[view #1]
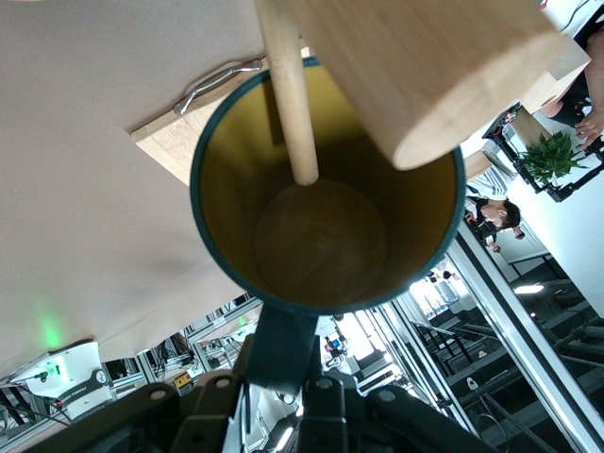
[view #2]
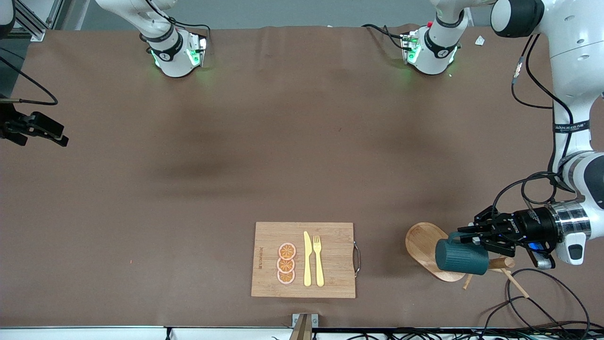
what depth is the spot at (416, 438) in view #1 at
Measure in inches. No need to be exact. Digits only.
4
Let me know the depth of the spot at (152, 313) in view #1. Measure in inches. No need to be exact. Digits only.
48
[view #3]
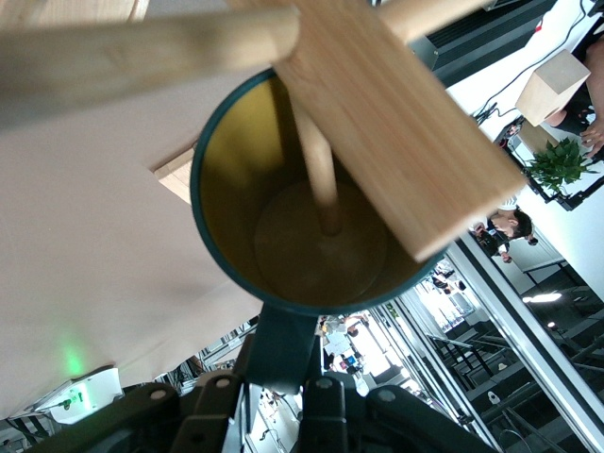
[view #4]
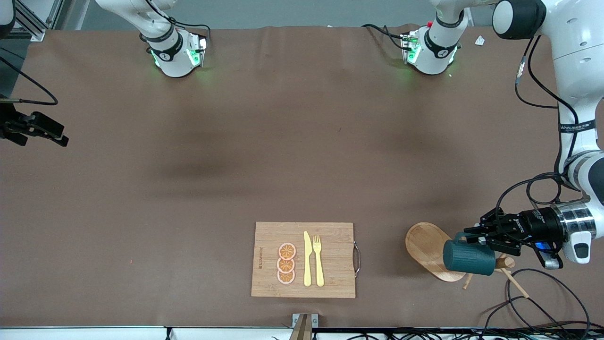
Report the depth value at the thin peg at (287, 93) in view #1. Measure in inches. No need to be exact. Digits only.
5
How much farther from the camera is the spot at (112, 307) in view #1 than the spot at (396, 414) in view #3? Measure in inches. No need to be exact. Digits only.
33
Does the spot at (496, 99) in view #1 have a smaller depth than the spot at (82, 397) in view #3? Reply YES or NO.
YES.
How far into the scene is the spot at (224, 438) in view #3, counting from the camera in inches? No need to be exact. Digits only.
3
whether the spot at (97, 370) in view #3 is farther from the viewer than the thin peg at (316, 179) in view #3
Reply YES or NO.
YES.
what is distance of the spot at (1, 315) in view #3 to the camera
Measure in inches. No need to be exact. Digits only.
22
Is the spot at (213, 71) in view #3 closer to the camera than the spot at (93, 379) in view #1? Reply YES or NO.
YES.
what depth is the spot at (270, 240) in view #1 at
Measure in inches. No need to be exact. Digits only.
8
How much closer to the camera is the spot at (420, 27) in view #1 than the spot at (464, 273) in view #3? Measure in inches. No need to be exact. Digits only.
18
